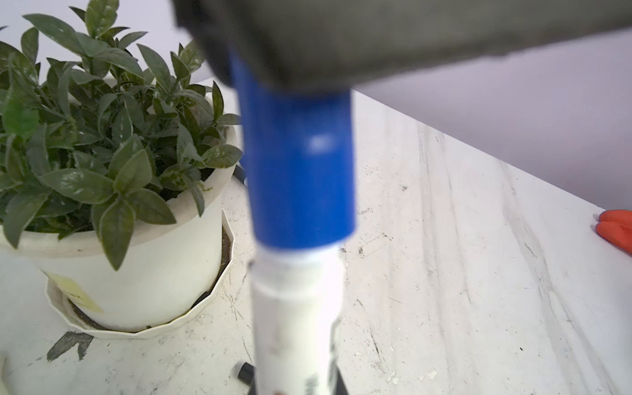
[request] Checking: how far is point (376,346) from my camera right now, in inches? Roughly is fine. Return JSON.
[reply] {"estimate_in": 11}
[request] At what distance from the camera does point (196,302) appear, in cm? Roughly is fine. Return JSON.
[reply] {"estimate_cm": 26}
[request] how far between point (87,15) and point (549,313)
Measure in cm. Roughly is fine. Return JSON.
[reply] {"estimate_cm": 45}
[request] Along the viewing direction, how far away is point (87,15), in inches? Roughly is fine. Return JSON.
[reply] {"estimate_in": 6}
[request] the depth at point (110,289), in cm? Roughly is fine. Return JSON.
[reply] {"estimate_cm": 19}
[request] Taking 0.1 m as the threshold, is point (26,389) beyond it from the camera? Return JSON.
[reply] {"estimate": true}
